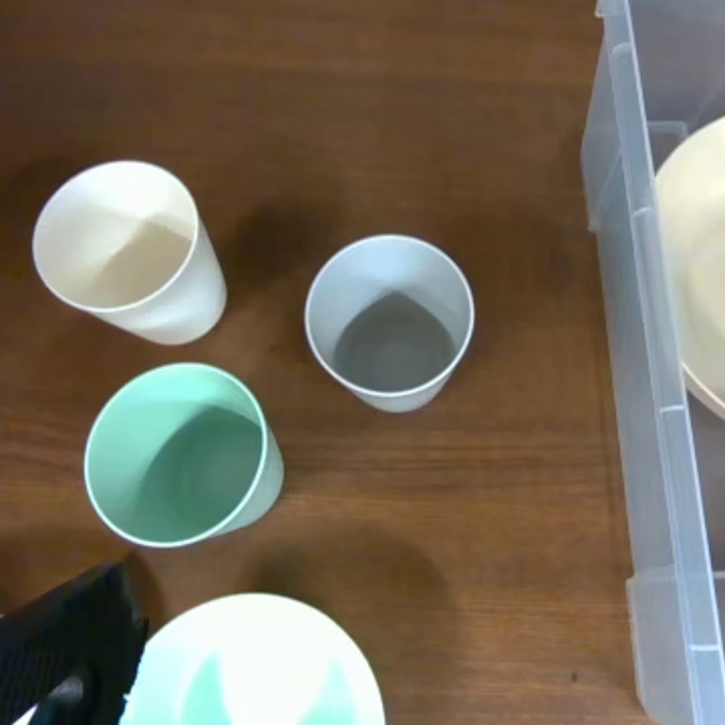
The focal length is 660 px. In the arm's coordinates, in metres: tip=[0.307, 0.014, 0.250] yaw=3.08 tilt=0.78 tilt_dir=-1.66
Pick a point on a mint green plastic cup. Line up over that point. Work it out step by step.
Mint green plastic cup: pixel (182, 446)
Going straight down, the gripper lands at: (442, 584)
Error right in the image ~ -0.138 m
Error up in the image ~ 0.068 m
Image right, in the arm's axes = (cos(yaw), sin(yaw)) = (cos(3.08), sin(3.08)) = (-0.998, 0.062)
Image up, in the arm's axes = (-sin(yaw), cos(yaw)) = (-0.062, -0.998)
Move = error right * image right + error up * image up = -0.138 * (-0.998, 0.062) + 0.068 * (-0.062, -0.998) = (0.134, -0.076) m
Goal = tip + move = (0.307, 0.014) + (0.134, -0.076) = (0.441, -0.062) m
Length of the move = sqrt(0.134**2 + (-0.076)**2) = 0.154 m
Lined up to begin with (within 0.02 m)? 0.154 >= 0.02, so no
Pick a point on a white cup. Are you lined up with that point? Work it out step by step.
White cup: pixel (123, 254)
Going straight down, the gripper lands at: (442, 584)
Error right in the image ~ -0.176 m
Error up in the image ~ 0.169 m
Image right, in the arm's axes = (cos(yaw), sin(yaw)) = (cos(3.08), sin(3.08)) = (-0.998, 0.062)
Image up, in the arm's axes = (-sin(yaw), cos(yaw)) = (-0.062, -0.998)
Move = error right * image right + error up * image up = -0.176 * (-0.998, 0.062) + 0.169 * (-0.062, -0.998) = (0.165, -0.180) m
Goal = tip + move = (0.307, 0.014) + (0.165, -0.180) = (0.472, -0.166) m
Length of the move = sqrt(0.165**2 + (-0.180)**2) = 0.244 m
Lined up (within 0.02 m)? 0.244 >= 0.02, so no
